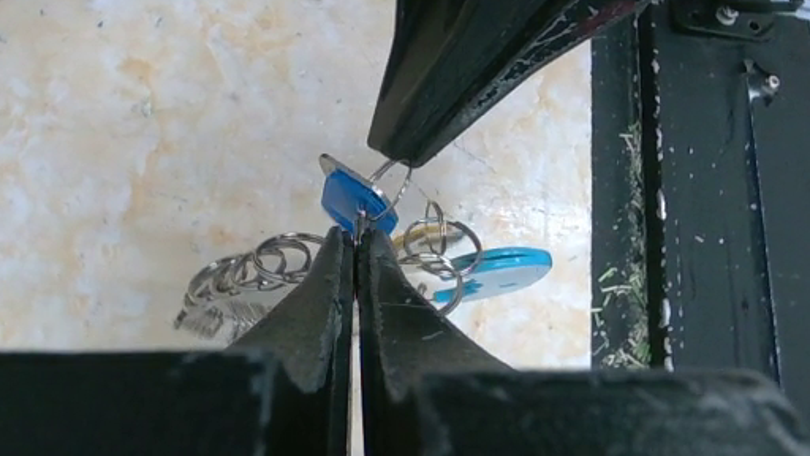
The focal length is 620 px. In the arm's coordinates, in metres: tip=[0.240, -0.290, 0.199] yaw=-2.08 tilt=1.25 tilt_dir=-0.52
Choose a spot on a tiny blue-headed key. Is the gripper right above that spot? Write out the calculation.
Tiny blue-headed key: pixel (350, 193)
Where the gripper would land: (348, 335)
Gap right in the picture ≈ -0.001 m
Gap up in the picture ≈ 0.013 m
Picture right, in the arm's axes = (cos(yaw), sin(yaw)) = (cos(-2.08), sin(-2.08)) = (-0.487, -0.873)
Picture up, in the arm's axes = (-sin(yaw), cos(yaw)) = (0.873, -0.487)
Move = gap right * picture right + gap up * picture up = -0.001 * (-0.487, -0.873) + 0.013 * (0.873, -0.487) = (0.012, -0.005) m
Target = tip + move = (0.240, -0.290) + (0.012, -0.005) = (0.252, -0.295) m
Distance to move = sqrt(0.012^2 + (-0.005)^2) = 0.013 m
Lined up (within 0.02 m)? 0.013 < 0.02, so yes
